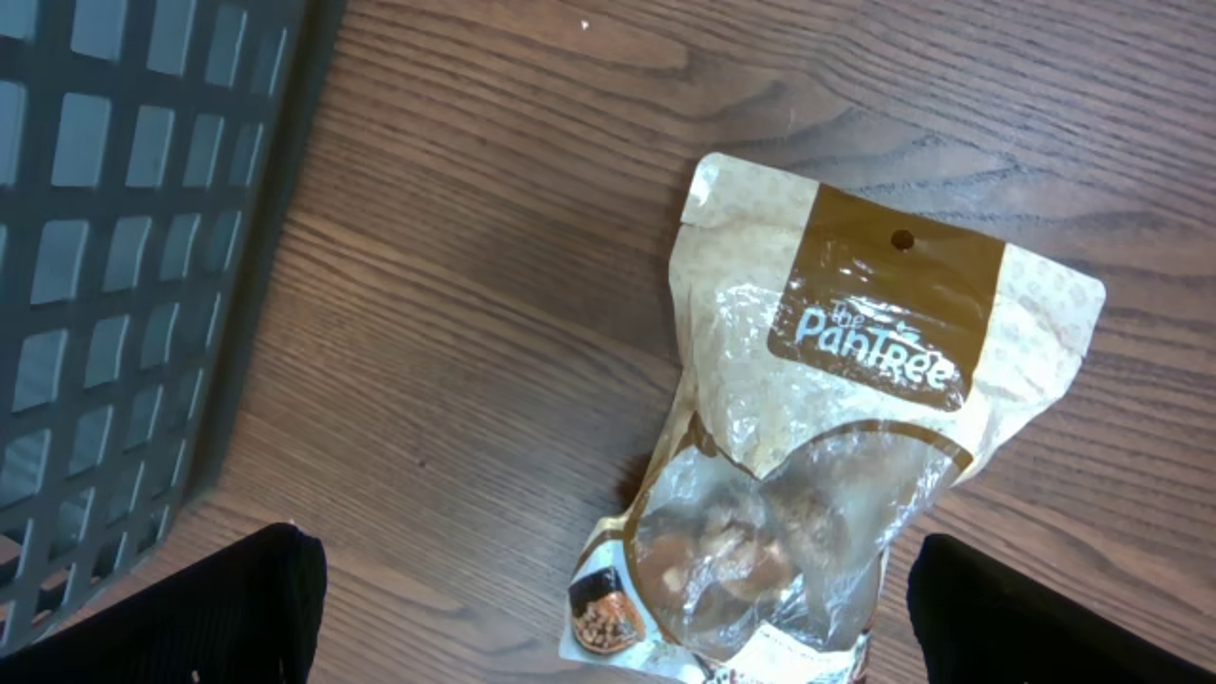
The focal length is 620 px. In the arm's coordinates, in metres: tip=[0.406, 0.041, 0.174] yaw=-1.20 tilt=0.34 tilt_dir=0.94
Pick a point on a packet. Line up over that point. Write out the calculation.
Packet: pixel (884, 333)
Spot straight below the gripper: (681, 358)
Error right in the image ≈ 0.072 m
Error up in the image ≈ 0.018 m
Image right, in the arm's axes = (cos(yaw), sin(yaw)) = (cos(-1.20), sin(-1.20)) = (0.362, -0.932)
Image up, in the arm's axes = (-sin(yaw), cos(yaw)) = (0.932, 0.362)
Move = error right × image right + error up × image up = 0.072 × (0.362, -0.932) + 0.018 × (0.932, 0.362) = (0.043, -0.061) m
Goal = tip + move = (0.406, 0.041) + (0.043, -0.061) = (0.449, -0.020) m
Length of the move = √(0.043² + (-0.061)²) = 0.075 m
Lined up already (within 0.02 m)? 0.075 ≥ 0.02, so no
